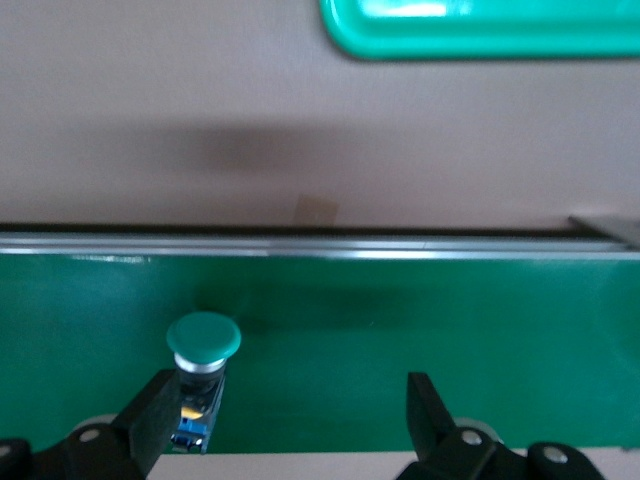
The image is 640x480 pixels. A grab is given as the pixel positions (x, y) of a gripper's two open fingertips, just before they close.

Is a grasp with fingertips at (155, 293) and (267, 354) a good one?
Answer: No

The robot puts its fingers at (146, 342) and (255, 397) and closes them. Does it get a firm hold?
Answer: Yes

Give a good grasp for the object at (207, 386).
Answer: [[176, 378], [247, 374]]

